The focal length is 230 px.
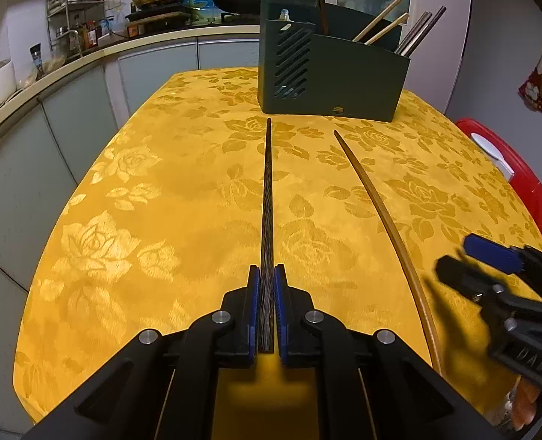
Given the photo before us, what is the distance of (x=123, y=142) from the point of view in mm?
226

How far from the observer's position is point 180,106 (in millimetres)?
293

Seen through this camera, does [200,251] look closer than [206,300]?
No

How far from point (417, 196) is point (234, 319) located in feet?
0.663

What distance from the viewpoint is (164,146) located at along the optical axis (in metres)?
0.219

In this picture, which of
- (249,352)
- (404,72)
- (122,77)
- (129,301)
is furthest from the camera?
(122,77)

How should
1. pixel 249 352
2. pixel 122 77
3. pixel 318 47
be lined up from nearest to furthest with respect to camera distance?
1. pixel 249 352
2. pixel 318 47
3. pixel 122 77

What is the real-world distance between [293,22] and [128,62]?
91.5cm

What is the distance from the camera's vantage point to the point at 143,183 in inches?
7.08

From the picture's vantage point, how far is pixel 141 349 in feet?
0.179

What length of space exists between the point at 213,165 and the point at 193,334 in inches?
6.36

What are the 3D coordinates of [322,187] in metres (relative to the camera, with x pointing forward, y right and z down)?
(0.188, 0.043, -0.027)

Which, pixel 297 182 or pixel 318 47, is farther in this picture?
pixel 318 47

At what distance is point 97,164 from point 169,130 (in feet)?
0.315

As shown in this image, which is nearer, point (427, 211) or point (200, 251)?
point (200, 251)

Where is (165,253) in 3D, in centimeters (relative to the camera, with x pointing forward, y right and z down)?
(13.7, -6.8, 2.2)

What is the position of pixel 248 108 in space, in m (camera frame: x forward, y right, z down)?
(0.291, -0.030, -0.153)

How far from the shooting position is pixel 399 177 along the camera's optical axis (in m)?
0.209

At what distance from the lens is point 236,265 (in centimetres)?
13.6

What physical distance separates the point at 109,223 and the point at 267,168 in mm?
141

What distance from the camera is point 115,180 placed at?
0.181m

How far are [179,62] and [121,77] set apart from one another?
0.287 metres

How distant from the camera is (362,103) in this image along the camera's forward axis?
0.280 meters
